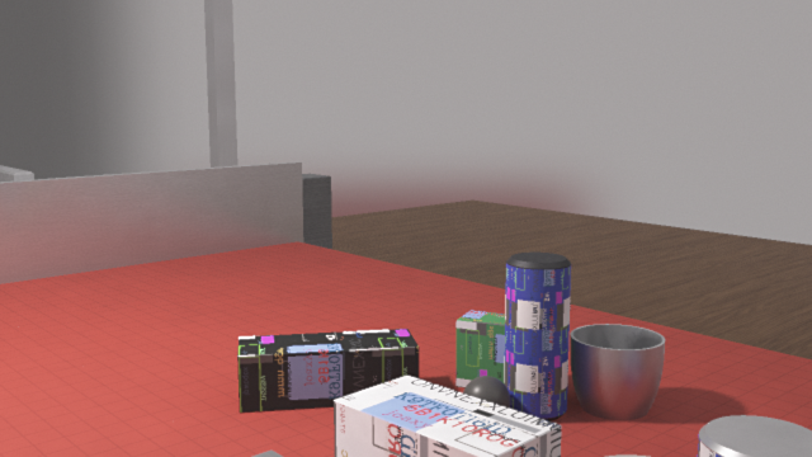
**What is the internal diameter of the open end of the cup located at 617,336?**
74 millimeters

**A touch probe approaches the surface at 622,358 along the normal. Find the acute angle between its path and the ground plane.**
1 degree

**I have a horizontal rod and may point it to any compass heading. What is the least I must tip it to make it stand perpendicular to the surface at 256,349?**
89 degrees

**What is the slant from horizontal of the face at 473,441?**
0 degrees

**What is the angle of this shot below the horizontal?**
9 degrees

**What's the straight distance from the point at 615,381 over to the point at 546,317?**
78 millimeters

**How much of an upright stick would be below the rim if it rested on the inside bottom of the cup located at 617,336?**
61 millimeters

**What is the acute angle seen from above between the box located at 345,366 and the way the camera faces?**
80 degrees

